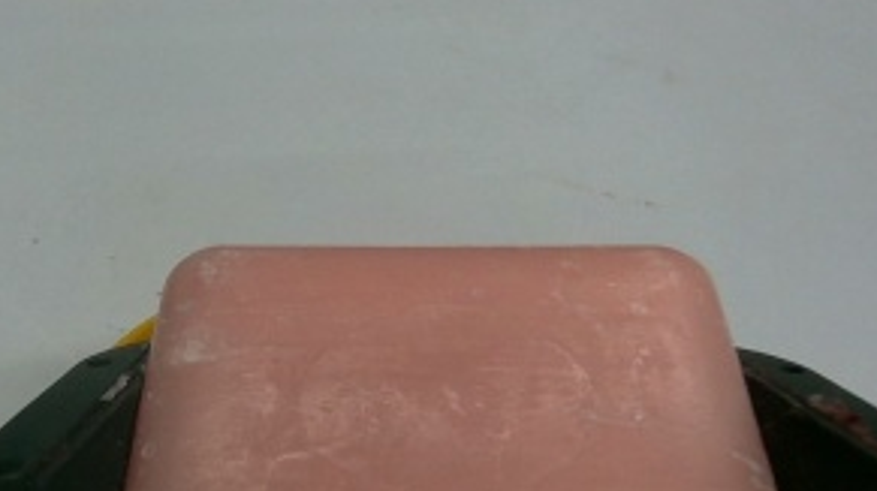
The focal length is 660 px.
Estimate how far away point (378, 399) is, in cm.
7.7
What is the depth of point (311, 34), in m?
0.250
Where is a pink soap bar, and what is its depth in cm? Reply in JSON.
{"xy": [450, 474], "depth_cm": 7.2}
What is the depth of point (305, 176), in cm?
21.4
